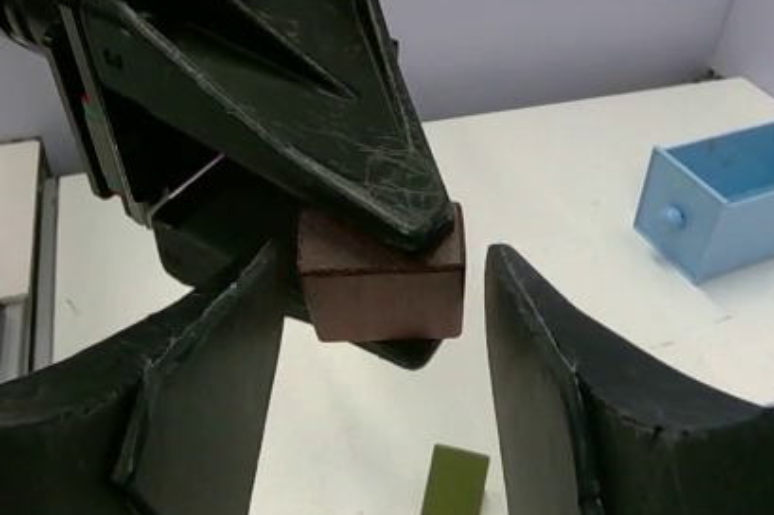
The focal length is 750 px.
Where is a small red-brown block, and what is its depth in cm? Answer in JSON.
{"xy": [369, 294], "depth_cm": 13.8}
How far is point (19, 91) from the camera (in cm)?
61.3
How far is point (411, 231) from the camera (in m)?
0.13
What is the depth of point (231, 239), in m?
0.17
